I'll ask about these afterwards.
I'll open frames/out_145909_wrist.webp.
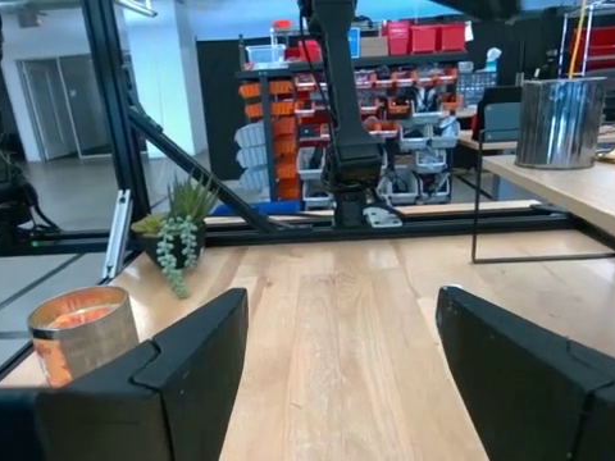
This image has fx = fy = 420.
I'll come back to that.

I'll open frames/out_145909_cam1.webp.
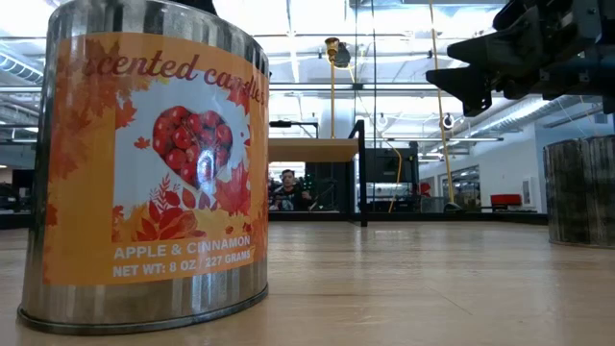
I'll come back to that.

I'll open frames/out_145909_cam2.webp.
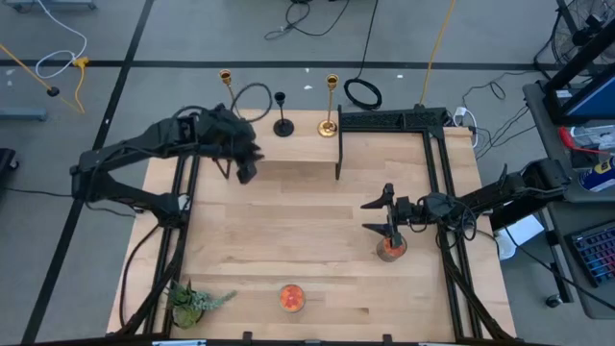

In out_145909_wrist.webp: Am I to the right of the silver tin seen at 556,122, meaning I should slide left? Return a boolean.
false

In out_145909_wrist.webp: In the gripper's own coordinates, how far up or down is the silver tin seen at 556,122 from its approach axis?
up by 14 millimeters

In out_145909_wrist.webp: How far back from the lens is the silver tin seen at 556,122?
about 423 millimeters

